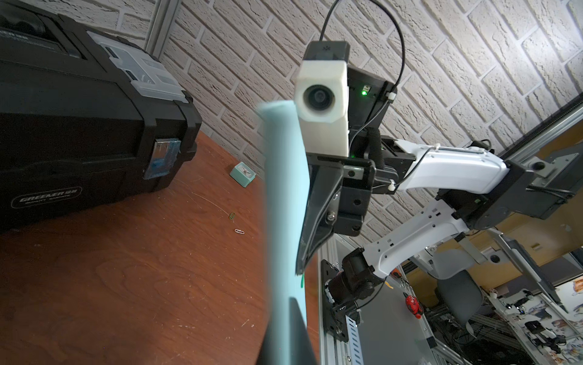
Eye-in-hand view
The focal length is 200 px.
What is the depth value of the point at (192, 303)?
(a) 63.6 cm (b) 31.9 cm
(b) 31.9 cm
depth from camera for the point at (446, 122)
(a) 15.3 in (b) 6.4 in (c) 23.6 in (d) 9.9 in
(c) 23.6 in
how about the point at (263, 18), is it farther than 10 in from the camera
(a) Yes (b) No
(a) Yes
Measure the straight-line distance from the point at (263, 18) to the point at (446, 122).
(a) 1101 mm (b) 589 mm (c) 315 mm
(b) 589 mm
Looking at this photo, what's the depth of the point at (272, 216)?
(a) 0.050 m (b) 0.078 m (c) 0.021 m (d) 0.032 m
(b) 0.078 m
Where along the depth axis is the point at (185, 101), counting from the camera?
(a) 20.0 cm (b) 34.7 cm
(b) 34.7 cm
